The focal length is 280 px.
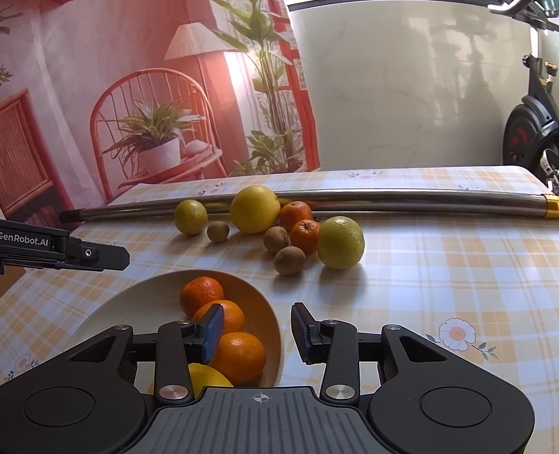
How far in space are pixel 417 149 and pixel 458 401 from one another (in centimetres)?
145.7

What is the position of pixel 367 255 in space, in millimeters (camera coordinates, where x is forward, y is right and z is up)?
(269, 87, -28)

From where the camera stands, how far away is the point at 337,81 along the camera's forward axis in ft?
3.981

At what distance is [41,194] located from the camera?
577mm

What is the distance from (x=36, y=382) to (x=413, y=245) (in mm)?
301

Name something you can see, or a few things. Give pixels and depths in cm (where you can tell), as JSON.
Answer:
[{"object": "brown kiwi-like fruit", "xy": [290, 260], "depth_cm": 25.9}, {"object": "smaller green citrus", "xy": [190, 216], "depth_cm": 35.7}, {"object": "metal pole", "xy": [403, 198], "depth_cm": 30.9}, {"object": "yellow fruit", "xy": [210, 379]}, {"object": "yellow-green citrus", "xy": [341, 242], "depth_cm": 24.0}, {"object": "cream bowl", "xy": [273, 322], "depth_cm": 18.8}]

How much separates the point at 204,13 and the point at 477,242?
1014 mm

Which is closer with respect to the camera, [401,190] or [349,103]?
[401,190]

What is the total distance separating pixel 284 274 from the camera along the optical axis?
0.892 feet

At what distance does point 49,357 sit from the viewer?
0.681 ft

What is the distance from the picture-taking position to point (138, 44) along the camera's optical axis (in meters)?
0.650

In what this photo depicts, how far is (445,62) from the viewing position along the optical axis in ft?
3.287

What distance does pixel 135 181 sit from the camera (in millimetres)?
790

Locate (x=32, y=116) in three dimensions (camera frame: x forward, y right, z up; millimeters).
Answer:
(499, -655, 317)

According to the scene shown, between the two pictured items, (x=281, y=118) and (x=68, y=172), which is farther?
(x=281, y=118)

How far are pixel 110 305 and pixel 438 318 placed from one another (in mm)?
294

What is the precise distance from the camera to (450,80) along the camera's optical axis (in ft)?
3.410

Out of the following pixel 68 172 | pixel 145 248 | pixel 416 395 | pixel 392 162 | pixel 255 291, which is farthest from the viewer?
pixel 392 162
